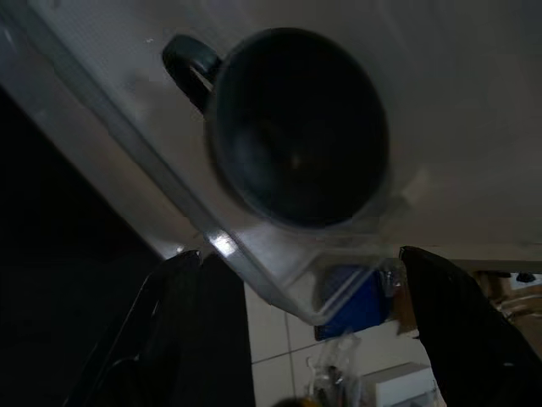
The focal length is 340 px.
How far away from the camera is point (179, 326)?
3.46 inches

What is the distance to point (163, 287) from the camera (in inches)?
3.15

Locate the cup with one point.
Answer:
(296, 127)

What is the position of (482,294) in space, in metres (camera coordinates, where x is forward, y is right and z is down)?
(0.079, 0.049, 0.022)

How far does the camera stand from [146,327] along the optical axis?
0.229 ft

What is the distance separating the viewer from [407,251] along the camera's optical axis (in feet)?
0.342

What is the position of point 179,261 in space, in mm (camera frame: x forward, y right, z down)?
(95, -25, 17)

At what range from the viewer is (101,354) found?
6.6cm

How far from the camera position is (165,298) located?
77 millimetres

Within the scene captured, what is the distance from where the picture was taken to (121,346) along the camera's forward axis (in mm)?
66

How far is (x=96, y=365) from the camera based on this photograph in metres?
0.064
